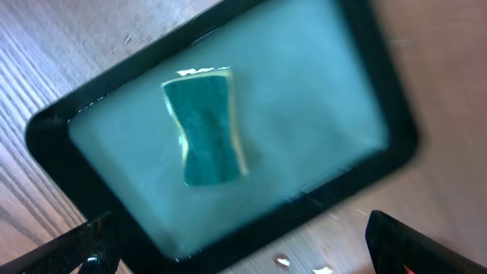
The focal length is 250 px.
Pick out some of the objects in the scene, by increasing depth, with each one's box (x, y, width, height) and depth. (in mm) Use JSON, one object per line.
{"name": "green sponge", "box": [162, 69, 85, 117], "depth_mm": 188}
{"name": "black tray", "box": [26, 0, 393, 273], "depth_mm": 190}

